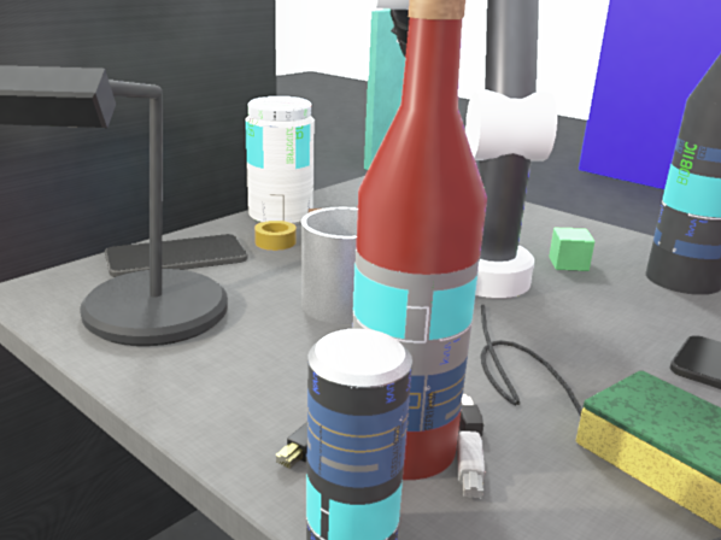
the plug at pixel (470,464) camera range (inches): 18.5
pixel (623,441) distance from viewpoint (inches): 19.2
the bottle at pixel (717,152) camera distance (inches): 27.7
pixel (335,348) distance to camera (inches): 14.4
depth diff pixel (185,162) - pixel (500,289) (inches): 19.0
